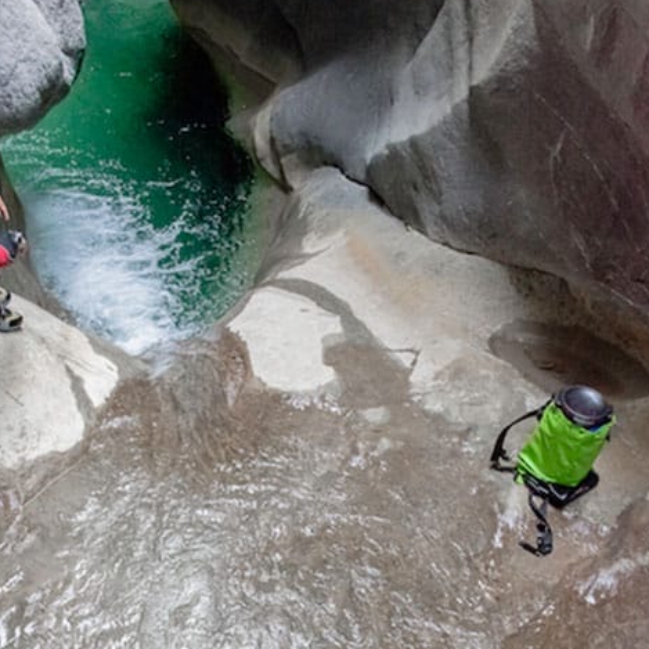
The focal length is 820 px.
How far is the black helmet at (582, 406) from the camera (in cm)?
441.8
